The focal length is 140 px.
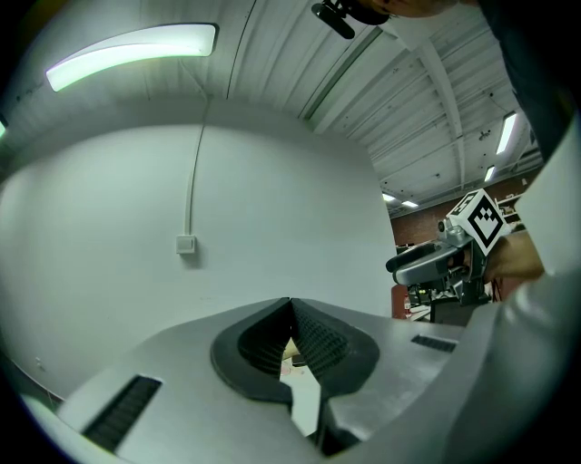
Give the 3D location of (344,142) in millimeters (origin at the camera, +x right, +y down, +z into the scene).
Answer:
(676, -1133, 1470)

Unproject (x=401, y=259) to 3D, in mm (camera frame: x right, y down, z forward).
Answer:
(210, 51, 216)

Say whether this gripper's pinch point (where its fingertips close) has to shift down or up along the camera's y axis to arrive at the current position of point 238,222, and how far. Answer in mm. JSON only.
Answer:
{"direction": "up", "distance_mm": 112}

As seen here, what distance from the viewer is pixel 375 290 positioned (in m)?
1.148

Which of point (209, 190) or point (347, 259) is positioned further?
point (347, 259)

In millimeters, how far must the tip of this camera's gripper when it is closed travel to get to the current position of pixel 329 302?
927

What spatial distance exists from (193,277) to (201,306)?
0.148 metres

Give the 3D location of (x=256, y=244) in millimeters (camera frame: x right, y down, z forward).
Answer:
(-189, 63, 751)

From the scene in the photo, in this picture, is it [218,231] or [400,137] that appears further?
[400,137]

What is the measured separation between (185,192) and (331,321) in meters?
0.853

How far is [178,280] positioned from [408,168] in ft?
12.938

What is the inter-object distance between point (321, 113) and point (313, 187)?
2.767 ft

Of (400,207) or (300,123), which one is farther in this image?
(400,207)

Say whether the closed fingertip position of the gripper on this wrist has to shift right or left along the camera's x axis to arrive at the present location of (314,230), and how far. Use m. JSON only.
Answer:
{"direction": "right", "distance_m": 0.161}

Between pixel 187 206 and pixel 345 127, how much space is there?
6.146 ft

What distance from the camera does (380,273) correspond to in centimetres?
123.4

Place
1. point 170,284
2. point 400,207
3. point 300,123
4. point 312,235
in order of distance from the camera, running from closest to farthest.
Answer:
point 170,284 < point 312,235 < point 300,123 < point 400,207

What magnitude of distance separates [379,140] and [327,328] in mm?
2463

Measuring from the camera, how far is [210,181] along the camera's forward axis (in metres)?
0.697

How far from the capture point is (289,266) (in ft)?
2.654

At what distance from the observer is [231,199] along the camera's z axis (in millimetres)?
737

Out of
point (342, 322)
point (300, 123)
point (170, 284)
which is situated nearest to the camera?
point (342, 322)

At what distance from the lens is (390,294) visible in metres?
1.272

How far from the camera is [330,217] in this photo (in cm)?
105.3

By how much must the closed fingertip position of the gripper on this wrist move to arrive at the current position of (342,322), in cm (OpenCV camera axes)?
(1.9, -0.7, -4.9)

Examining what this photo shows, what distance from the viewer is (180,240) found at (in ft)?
1.773

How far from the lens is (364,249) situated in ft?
3.832
